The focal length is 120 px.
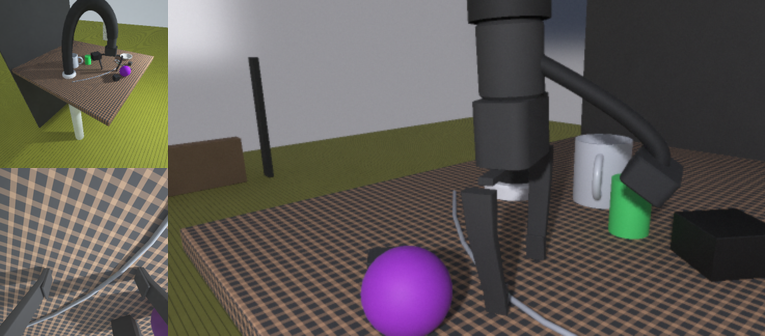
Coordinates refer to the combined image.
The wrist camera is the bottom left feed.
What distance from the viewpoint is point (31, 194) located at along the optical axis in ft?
0.306

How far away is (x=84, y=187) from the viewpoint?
0.090 m

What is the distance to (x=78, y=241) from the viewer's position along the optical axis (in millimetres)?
115

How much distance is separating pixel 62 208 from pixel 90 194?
0.082ft

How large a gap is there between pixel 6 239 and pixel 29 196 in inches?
1.96

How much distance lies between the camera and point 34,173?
86 mm

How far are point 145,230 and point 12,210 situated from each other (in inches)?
4.45

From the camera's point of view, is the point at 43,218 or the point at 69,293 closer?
the point at 43,218

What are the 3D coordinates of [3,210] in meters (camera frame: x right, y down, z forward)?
(-0.066, -0.034, 0.100)

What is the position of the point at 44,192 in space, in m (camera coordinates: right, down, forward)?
(-0.030, -0.045, 0.092)

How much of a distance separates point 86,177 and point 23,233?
72 millimetres

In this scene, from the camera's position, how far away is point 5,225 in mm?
107

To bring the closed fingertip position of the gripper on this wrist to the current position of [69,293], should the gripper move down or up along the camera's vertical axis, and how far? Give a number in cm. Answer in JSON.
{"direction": "down", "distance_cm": 2.9}

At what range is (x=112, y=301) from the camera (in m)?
0.165

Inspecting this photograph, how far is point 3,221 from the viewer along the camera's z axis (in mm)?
106

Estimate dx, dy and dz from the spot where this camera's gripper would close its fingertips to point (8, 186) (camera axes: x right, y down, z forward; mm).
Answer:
(-67, -72, -43)

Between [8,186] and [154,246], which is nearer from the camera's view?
[8,186]

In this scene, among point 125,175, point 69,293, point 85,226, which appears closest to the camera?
point 125,175

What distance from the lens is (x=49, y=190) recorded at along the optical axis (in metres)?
0.092

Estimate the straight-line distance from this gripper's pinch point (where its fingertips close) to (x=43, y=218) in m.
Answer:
0.075

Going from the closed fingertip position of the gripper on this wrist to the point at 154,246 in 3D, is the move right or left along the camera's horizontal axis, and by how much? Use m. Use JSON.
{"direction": "right", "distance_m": 0.056}

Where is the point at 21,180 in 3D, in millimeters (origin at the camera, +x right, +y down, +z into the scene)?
(-45, -52, 88)

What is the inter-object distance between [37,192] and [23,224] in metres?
0.031

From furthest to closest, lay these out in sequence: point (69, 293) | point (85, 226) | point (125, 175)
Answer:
1. point (69, 293)
2. point (85, 226)
3. point (125, 175)

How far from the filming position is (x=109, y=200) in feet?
0.310

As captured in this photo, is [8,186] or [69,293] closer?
[8,186]

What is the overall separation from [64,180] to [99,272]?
0.308 feet
